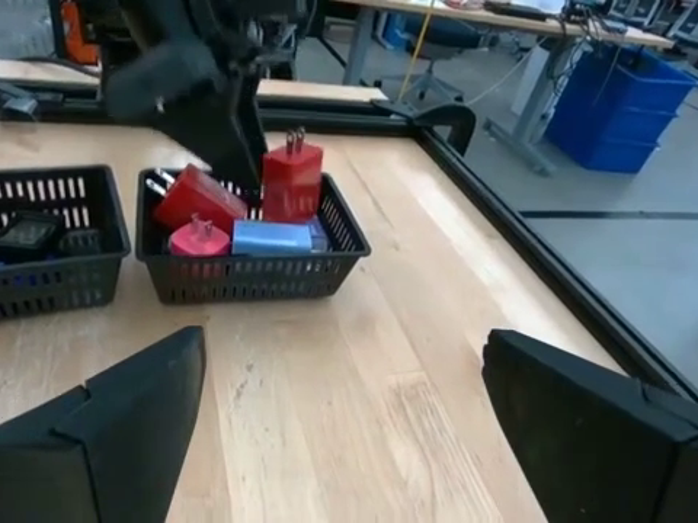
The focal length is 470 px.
Question: Distance, please: fingertips to the light blue block at column 272, row 237. Reply in plain English.
Answer: 22.0 centimetres away.

